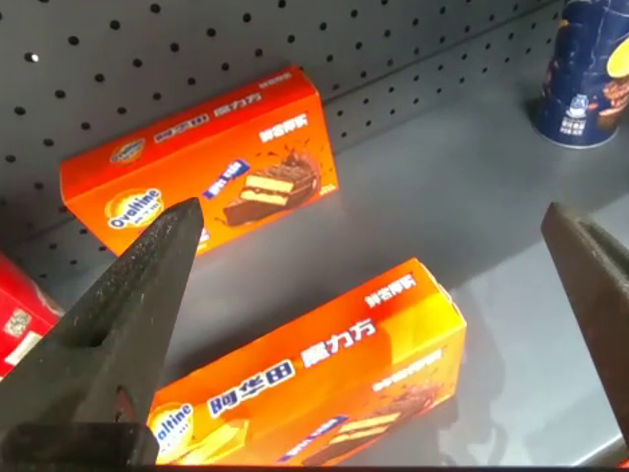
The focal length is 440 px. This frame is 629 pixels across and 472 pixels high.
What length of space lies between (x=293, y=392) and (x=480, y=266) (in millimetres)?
184

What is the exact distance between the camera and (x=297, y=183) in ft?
1.139

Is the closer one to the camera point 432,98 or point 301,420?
point 301,420

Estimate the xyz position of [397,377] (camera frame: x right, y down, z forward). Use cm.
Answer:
(3.6, 6.1, 18.7)

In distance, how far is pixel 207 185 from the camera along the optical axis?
31.3 cm

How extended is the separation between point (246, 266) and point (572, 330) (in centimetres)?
22.9

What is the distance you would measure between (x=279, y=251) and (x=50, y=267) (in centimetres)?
18.4

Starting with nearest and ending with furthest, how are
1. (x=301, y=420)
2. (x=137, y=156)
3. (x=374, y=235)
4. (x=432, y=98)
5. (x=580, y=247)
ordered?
(x=580, y=247) < (x=301, y=420) < (x=137, y=156) < (x=374, y=235) < (x=432, y=98)

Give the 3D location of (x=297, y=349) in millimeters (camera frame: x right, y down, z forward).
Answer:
(-7, 47, 183)

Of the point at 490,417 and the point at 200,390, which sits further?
the point at 490,417

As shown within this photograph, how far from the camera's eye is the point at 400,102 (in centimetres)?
38.7

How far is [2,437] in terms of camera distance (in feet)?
0.198

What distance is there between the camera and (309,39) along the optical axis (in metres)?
0.314

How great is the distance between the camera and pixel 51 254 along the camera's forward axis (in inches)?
13.89

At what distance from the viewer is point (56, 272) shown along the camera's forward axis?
1.206 feet

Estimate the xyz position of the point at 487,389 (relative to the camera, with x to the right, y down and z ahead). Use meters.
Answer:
(0.103, 0.091, 0.256)

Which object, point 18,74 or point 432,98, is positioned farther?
point 432,98

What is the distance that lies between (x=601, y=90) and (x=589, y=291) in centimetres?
27.4

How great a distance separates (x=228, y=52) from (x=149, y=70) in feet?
0.170

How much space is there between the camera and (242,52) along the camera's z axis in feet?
0.991

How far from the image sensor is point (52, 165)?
0.303 m

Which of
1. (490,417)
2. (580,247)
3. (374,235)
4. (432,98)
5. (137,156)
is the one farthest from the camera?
(432,98)

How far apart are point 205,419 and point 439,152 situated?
0.289 meters
